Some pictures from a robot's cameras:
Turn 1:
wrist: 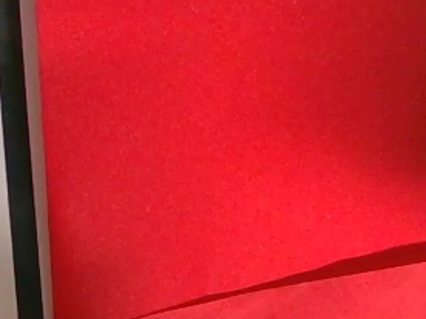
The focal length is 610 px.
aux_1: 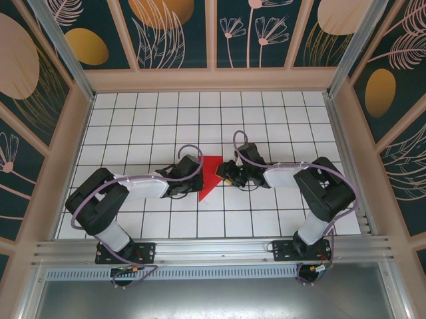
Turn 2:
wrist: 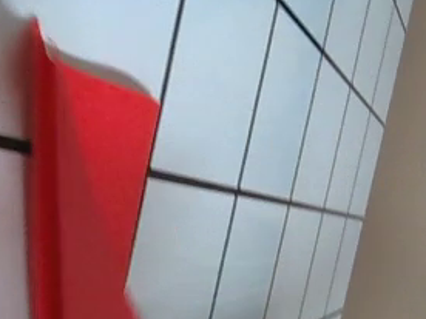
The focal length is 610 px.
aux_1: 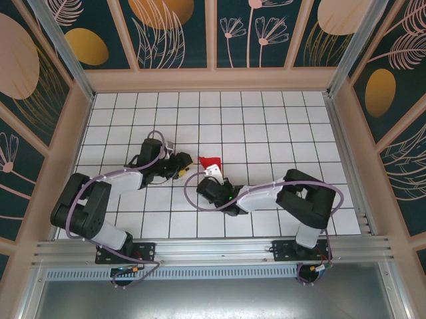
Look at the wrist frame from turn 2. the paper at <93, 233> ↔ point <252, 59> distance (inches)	6.6
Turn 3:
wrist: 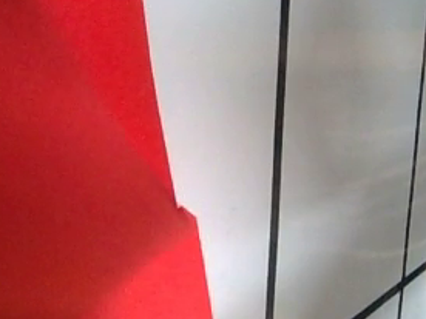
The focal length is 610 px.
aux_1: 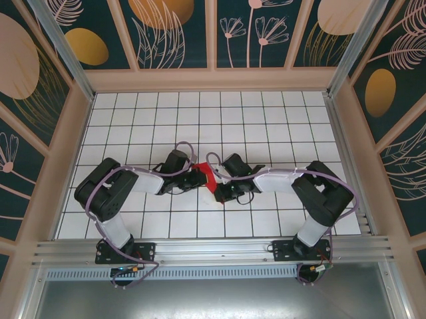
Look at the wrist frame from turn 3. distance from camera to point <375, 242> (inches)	7.9
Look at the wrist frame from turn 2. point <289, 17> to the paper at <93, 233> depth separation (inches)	7.2
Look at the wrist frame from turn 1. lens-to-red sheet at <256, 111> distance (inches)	4.2
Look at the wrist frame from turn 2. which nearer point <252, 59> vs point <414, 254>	point <252, 59>
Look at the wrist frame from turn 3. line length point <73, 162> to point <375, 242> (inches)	5.6
